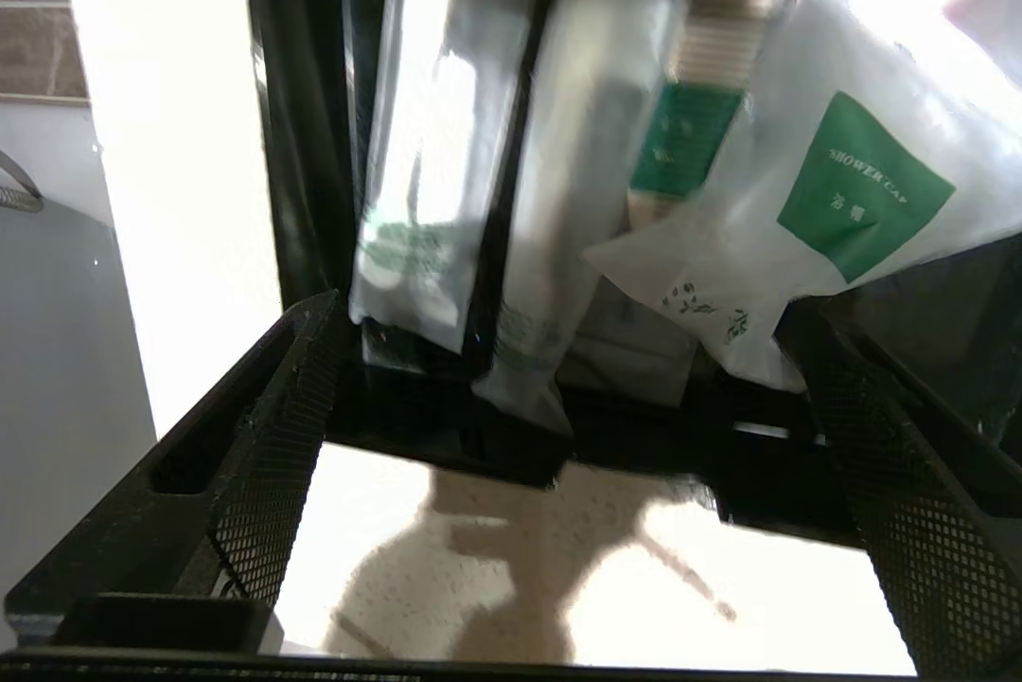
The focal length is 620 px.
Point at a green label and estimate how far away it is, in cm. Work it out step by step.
Pixel: (869, 195)
Endpoints: (807, 153), (908, 240)
Apparent size = √((908 - 807)² + (240 - 153)²) = 133 px
Physical size ≈ 2.8 cm
Depth = focal length · physical size / apparent size = 620 · 2.8 / 133 = 13.1 cm
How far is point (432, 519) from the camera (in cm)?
24.2
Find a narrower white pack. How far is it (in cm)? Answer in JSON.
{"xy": [927, 129], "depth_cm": 11.9}
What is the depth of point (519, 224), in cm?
16.4
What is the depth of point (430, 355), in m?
0.203
